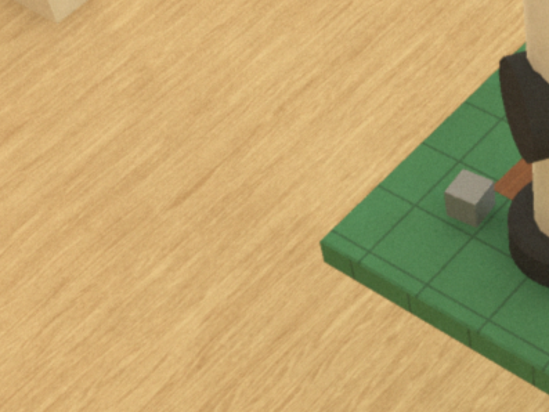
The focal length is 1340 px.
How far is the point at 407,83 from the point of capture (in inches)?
81.52

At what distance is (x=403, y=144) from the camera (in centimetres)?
198.5

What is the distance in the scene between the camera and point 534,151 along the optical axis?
34.17 inches

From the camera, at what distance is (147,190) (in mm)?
2013

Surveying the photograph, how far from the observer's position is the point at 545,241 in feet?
3.168

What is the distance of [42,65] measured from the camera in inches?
88.47

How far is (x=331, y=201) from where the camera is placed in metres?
1.934

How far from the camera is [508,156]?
1.075 meters

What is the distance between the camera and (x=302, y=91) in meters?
2.098
